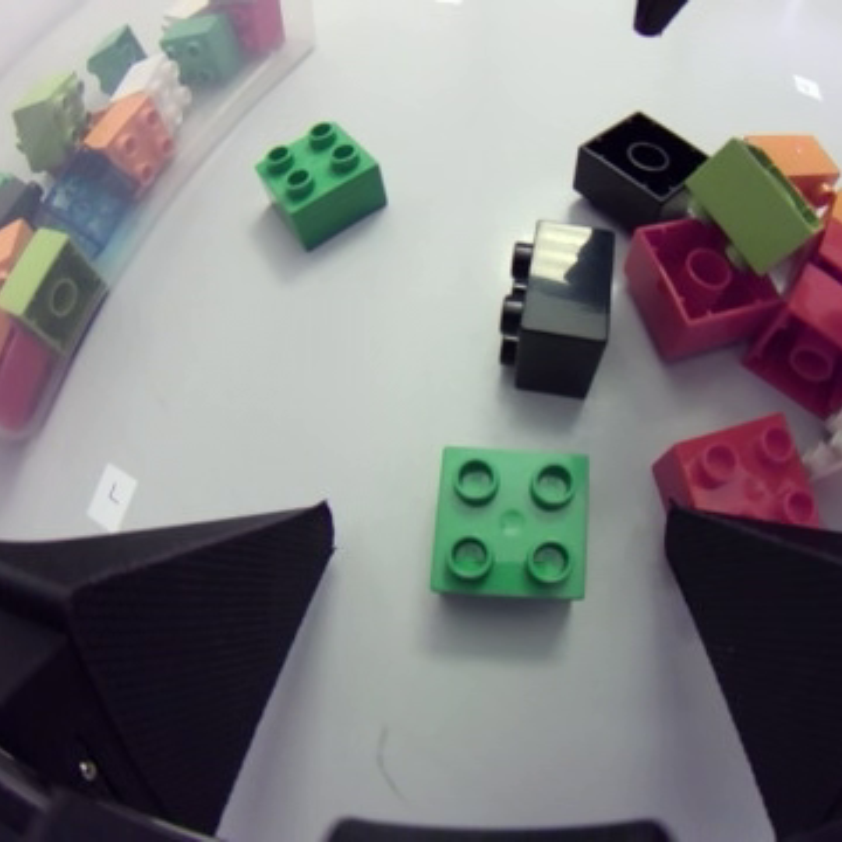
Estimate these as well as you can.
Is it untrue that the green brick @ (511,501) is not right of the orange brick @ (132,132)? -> yes
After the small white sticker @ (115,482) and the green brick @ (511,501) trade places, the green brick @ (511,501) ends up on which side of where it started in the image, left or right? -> left
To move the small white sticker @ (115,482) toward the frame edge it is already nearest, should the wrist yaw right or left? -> right
